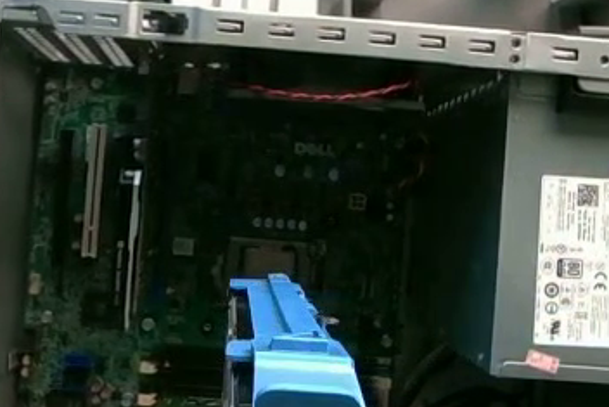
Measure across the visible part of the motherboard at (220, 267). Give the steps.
Real size ≈ 24.8 cm
Opposite edges: (29, 252), (405, 282)
Apparent size = √((405 − 29)² + (282 − 252)²) = 377 px
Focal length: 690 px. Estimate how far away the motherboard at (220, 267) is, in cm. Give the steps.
Depth = focal length × real size / apparent size = 690 × 24.8 / 377 = 45.4 cm
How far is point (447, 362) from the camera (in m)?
0.443
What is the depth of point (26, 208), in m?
0.441
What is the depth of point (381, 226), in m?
0.451
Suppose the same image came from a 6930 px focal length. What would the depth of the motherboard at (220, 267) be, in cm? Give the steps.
Depth = focal length × real size / apparent size = 6930 × 24.8 / 377 = 455.9 cm
